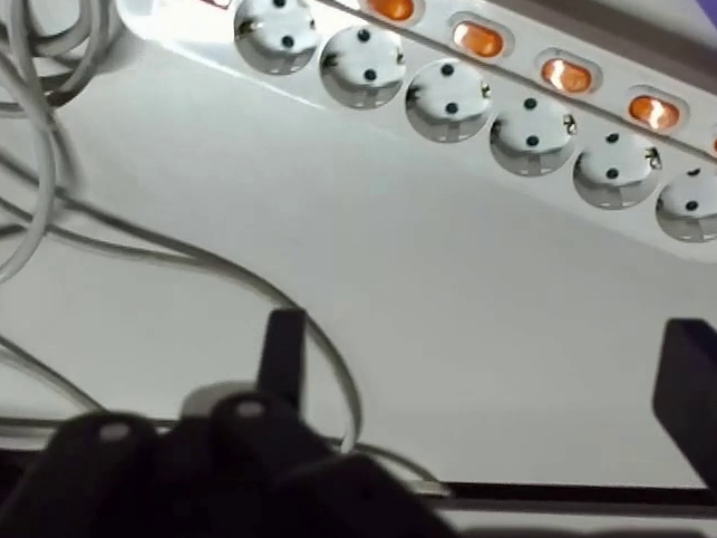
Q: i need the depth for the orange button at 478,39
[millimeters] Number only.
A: 360
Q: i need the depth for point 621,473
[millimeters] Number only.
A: 542
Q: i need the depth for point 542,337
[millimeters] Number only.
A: 491
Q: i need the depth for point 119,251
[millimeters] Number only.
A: 488
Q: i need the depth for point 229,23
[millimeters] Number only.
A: 367
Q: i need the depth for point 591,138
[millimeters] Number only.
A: 379
